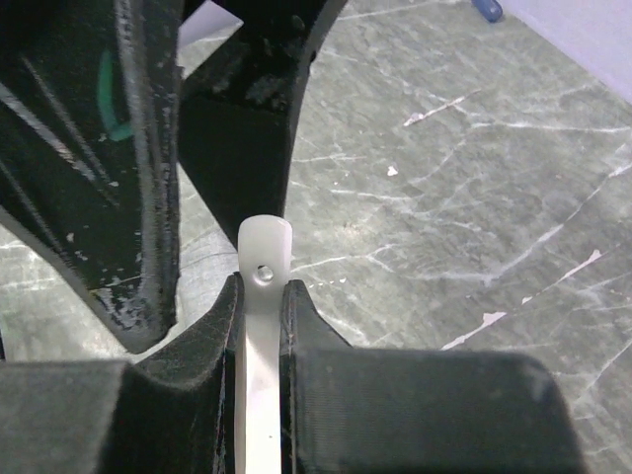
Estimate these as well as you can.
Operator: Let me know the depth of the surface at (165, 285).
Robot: approx. 9.1 cm
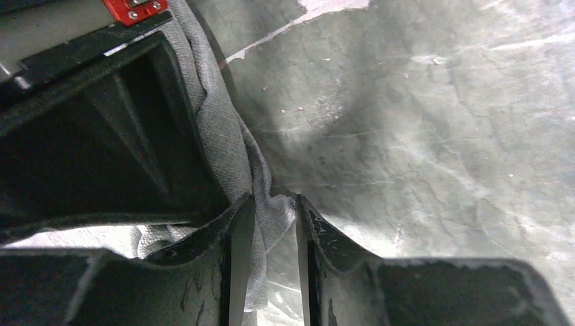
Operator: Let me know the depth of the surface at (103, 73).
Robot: approx. 7.3 cm
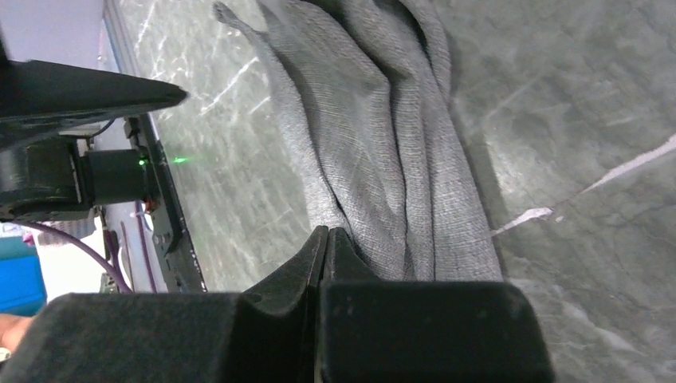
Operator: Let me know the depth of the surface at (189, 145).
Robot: approx. 33.3 cm
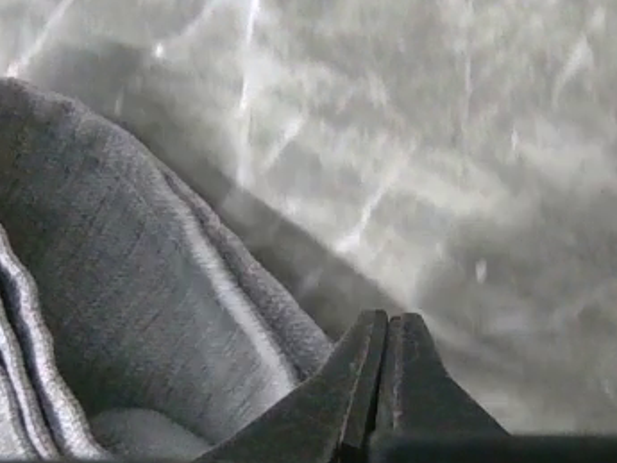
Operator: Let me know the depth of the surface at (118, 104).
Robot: approx. 18.5 cm
